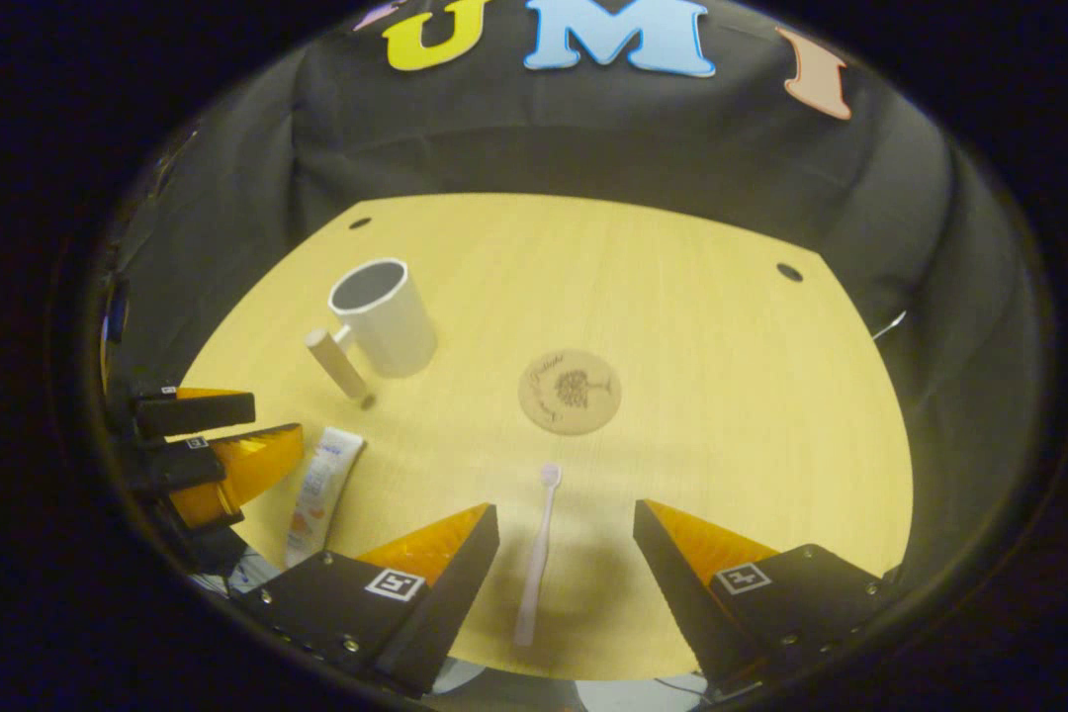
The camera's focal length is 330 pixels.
Q1. Which is farther out, the coaster @ (571, 387) or the toothbrush @ (549, 476)? Reply in plain English.
A1. The coaster lies farther out.

Q2. Teleop here, how wide is the coaster @ (571, 387) so I can set the jaws? Reply in plain English.
A2. Just about 0.096 metres.

